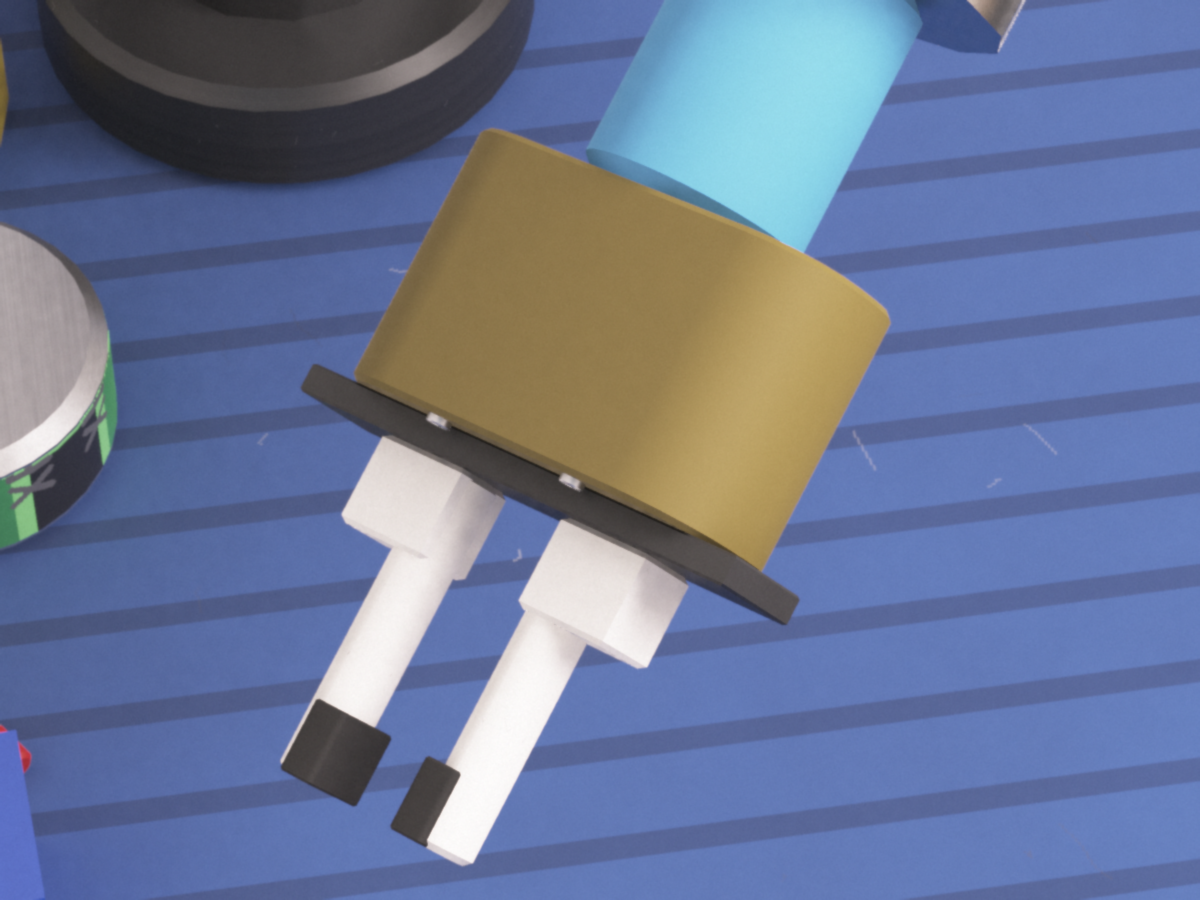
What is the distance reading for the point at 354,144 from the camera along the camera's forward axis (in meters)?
1.15

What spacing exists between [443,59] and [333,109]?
3.1cm

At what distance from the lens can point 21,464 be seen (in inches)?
41.93

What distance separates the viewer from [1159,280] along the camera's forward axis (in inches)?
44.93

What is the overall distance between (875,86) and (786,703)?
0.819ft

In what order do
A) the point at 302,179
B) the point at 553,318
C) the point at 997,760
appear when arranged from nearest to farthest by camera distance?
the point at 553,318 < the point at 997,760 < the point at 302,179

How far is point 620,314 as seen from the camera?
82.9 centimetres

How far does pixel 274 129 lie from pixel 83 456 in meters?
0.11

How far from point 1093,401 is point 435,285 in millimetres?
304

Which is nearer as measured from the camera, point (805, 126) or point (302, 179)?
point (805, 126)

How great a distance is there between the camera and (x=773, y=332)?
2.680 feet

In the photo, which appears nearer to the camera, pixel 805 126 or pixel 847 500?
pixel 805 126

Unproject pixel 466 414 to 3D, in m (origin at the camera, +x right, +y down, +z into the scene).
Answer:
(-0.024, -0.006, 0.839)

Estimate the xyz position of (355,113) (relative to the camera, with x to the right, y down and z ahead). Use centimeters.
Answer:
(-6.0, -8.3, 113.8)

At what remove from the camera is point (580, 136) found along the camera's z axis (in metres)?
1.17

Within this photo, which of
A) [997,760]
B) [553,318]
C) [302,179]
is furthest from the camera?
[302,179]

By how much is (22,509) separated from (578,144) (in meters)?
0.18

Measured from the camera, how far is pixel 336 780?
0.85 m

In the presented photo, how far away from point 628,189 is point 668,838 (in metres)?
0.24

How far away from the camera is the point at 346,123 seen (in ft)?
3.74

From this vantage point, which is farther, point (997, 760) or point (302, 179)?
point (302, 179)

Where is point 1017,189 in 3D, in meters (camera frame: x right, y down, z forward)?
(0.105, -0.066, 1.159)

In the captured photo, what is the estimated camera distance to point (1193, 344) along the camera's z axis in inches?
44.44
